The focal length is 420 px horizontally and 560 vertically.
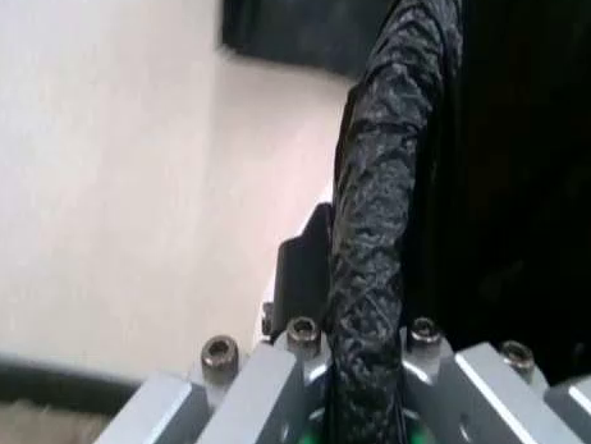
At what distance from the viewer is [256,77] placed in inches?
16.42

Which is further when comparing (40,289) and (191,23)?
(40,289)

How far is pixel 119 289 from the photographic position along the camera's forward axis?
486 mm

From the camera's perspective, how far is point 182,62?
0.402m

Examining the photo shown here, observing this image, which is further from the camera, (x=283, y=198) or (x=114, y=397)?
(x=114, y=397)

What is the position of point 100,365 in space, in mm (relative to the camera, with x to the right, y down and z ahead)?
(-246, 136, 522)

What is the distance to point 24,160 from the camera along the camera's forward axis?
418mm

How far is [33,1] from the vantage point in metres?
0.369

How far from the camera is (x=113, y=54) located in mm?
392

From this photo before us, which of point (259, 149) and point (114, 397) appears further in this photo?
point (114, 397)

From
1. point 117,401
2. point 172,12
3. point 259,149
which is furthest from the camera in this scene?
point 117,401

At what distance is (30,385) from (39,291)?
0.357 feet

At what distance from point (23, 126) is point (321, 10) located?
0.984 feet

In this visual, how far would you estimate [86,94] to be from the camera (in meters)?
0.403

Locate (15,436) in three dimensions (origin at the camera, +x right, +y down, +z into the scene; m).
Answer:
(-0.333, 0.192, 0.491)

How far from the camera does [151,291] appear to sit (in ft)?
1.611

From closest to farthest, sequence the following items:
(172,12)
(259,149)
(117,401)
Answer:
1. (172,12)
2. (259,149)
3. (117,401)

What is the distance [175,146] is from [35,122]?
0.439 feet

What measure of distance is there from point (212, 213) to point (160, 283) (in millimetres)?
94

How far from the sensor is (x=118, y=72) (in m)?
0.399

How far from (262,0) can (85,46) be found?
0.183 meters

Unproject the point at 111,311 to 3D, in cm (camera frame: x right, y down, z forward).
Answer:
(-21.9, 8.0, 49.5)

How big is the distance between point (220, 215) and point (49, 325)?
0.763 ft
